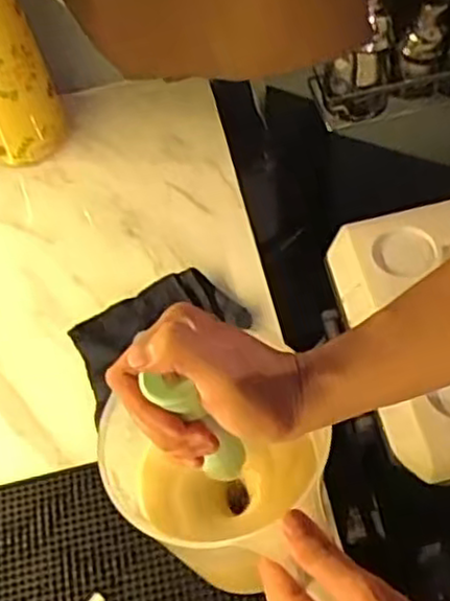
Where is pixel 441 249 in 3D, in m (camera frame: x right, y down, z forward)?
(0.241, -0.057, 0.810)

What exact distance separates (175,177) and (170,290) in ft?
0.55

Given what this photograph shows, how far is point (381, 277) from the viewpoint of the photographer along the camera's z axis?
79.0 cm

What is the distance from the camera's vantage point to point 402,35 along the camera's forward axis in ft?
2.79

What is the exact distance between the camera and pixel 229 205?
83.8cm

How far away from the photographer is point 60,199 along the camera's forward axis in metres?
0.88

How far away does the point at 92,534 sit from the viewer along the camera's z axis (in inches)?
25.69

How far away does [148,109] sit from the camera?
2.987ft

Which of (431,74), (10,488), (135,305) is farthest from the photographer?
(431,74)

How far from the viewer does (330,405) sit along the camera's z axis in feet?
1.35

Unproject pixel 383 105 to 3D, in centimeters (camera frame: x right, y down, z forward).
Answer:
(19.3, -23.7, 88.8)

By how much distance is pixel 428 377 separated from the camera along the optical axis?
0.41 meters

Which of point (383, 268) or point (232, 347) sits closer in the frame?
point (232, 347)

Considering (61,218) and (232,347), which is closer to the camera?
(232,347)

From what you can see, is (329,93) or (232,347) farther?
(329,93)

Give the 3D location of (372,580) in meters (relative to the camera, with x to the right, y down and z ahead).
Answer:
(0.080, 0.152, 0.397)

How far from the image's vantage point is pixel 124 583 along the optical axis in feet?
2.06

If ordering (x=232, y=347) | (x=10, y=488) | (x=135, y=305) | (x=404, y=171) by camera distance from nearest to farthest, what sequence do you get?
(x=232, y=347) → (x=10, y=488) → (x=135, y=305) → (x=404, y=171)

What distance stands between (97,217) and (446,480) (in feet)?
1.56

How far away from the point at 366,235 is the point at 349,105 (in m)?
0.17

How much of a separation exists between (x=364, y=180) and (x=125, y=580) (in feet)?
2.35

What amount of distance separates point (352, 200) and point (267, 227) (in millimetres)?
139

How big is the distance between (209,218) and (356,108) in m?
0.24
